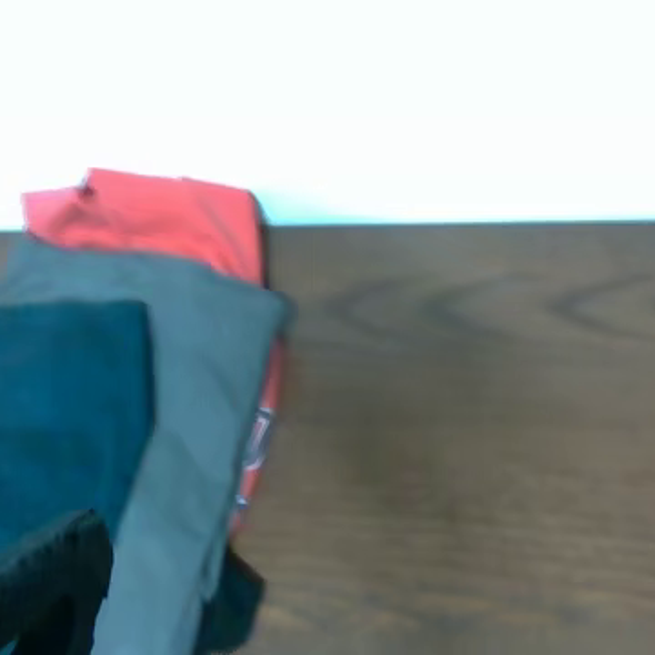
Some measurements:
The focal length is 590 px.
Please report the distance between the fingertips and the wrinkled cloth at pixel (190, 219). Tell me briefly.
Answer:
approx 0.449 m
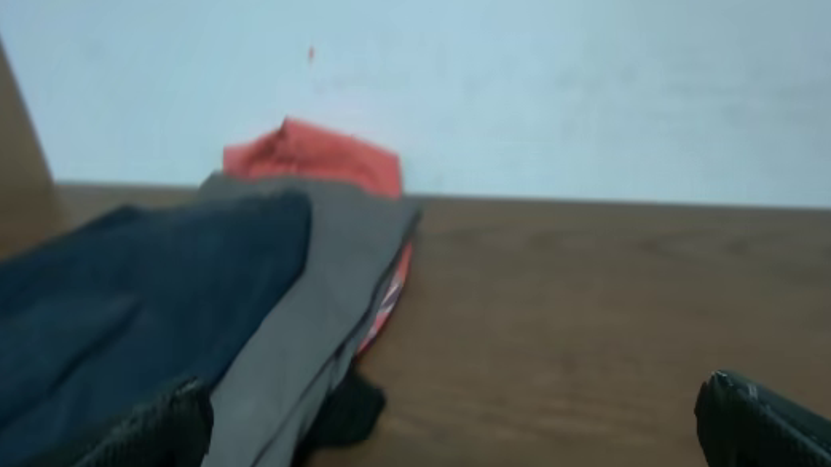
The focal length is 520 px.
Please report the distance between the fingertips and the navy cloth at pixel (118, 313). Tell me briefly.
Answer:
approx 0.352 m
